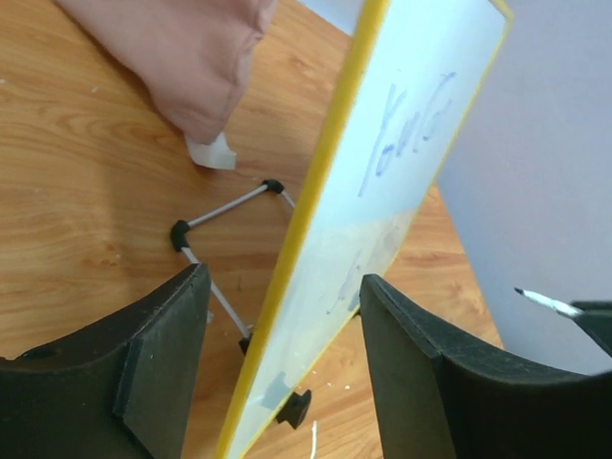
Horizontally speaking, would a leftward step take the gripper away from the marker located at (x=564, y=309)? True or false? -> True
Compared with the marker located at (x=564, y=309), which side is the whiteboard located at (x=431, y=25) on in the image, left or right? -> left
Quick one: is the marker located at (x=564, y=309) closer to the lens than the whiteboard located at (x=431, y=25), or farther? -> farther
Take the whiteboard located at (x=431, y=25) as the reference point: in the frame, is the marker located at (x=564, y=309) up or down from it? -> down
